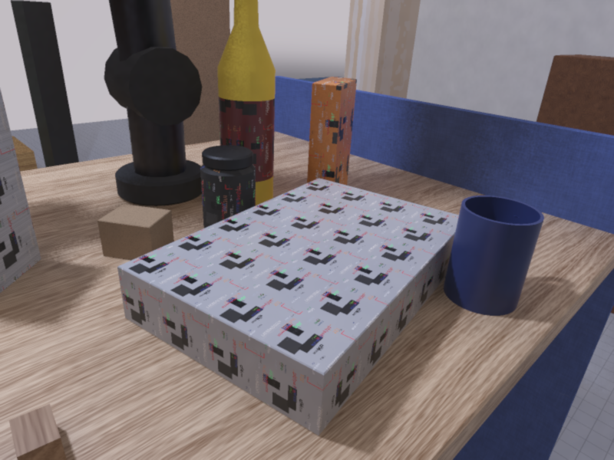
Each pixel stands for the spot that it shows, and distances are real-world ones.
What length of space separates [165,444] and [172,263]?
0.147 metres

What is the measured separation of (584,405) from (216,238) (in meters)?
1.472

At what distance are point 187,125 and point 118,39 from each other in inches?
86.34

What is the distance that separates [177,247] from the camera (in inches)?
15.81

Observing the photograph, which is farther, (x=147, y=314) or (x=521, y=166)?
(x=521, y=166)

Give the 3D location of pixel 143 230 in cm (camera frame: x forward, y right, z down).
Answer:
(46.1, -17.2, 0.0)

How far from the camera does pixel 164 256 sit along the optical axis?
385 millimetres

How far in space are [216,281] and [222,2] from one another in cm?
261.7

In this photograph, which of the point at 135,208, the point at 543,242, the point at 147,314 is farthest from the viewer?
the point at 543,242

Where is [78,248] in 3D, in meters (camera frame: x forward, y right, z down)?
(0.501, -0.260, 0.021)

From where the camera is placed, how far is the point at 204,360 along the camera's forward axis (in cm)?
33.8

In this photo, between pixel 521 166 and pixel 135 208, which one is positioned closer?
pixel 135 208

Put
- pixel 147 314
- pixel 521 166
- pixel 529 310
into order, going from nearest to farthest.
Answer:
pixel 147 314, pixel 529 310, pixel 521 166

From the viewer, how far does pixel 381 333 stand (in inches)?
13.40

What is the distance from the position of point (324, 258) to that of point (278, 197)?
0.155 m

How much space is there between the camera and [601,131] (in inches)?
67.47

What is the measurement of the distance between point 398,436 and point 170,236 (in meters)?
0.333

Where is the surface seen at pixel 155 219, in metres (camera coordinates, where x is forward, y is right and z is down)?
(0.476, -0.164, -0.011)

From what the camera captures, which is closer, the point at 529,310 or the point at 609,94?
the point at 529,310

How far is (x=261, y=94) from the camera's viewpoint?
1.859 ft

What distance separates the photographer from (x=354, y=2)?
144.7 cm

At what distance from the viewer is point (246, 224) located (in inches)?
17.87

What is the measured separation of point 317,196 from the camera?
21.10 inches
